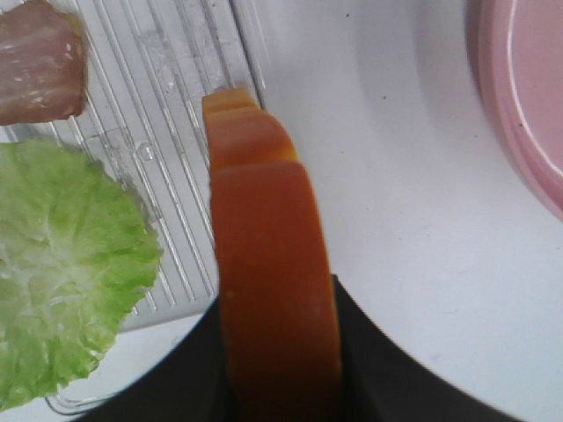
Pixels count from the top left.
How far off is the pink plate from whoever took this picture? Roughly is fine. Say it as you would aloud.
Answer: Eighteen centimetres.
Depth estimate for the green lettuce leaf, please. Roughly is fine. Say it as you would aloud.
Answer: Twenty-two centimetres.
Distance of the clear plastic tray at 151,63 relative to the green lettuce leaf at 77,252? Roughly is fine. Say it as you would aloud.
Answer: Ten centimetres.
